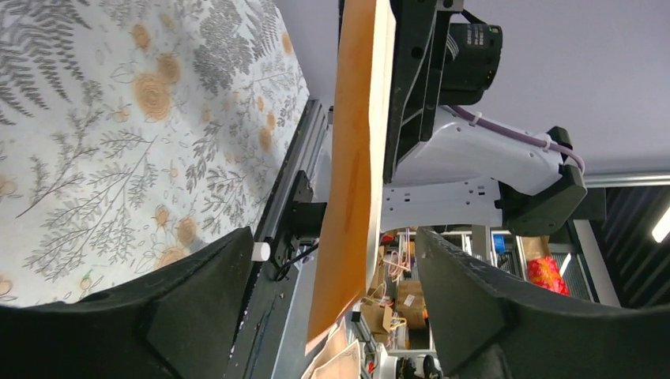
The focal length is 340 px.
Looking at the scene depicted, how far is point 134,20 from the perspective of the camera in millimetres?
315

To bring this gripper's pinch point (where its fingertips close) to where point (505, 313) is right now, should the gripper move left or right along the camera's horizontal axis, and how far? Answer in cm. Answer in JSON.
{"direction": "right", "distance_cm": 3.7}

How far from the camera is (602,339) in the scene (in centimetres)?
4.7

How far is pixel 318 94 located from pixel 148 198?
0.53m

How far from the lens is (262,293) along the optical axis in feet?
1.66

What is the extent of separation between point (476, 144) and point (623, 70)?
0.49 meters

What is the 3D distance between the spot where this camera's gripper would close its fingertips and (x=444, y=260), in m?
0.05

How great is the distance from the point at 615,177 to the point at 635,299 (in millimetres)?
3757

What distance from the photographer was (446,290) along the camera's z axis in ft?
0.35

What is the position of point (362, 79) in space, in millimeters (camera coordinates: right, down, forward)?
(8, -36, 108)

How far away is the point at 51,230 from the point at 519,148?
0.43 meters

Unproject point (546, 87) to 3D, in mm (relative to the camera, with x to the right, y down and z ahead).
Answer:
(418, -211, 670)

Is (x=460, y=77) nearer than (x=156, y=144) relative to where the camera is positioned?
Yes

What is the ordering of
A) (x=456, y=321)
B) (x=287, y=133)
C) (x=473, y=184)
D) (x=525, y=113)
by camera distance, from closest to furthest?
(x=456, y=321) < (x=473, y=184) < (x=287, y=133) < (x=525, y=113)

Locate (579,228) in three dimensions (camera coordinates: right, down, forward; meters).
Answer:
(3.071, 0.449, 4.251)

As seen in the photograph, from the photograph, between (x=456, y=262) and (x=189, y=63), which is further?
(x=189, y=63)

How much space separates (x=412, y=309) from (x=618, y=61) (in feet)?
11.38

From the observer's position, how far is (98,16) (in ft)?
0.92

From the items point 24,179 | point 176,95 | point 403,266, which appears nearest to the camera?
point 24,179

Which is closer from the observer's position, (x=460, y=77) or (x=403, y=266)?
(x=460, y=77)

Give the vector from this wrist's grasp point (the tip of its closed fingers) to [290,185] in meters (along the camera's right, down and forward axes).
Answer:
(-0.080, -0.033, 0.459)

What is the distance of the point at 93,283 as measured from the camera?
0.27 meters

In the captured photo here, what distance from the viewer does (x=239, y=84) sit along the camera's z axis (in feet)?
1.57

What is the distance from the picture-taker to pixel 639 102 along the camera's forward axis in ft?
2.17

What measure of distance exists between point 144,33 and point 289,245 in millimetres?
368

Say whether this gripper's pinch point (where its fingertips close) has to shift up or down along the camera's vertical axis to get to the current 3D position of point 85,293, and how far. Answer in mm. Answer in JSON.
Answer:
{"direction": "down", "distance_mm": 59}

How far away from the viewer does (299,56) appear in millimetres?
709
